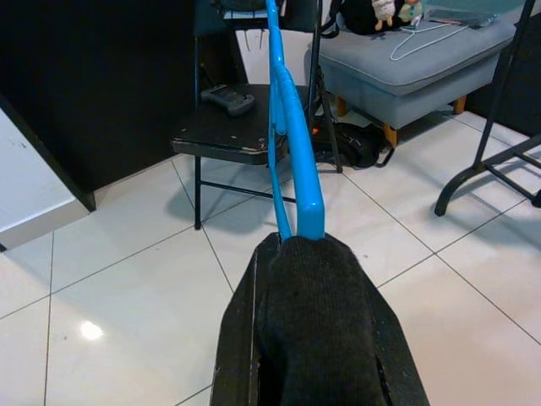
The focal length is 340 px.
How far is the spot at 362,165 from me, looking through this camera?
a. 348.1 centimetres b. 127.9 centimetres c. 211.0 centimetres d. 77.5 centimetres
b. 127.9 centimetres
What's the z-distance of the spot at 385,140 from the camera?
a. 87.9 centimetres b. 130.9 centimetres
b. 130.9 centimetres
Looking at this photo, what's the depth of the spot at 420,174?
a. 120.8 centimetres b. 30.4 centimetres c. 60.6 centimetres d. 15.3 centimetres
a. 120.8 centimetres
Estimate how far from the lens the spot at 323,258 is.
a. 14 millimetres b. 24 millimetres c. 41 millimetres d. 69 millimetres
d. 69 millimetres
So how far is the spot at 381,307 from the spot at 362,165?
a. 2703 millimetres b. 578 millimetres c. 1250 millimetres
c. 1250 millimetres
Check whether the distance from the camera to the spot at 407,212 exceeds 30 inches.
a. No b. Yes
b. Yes
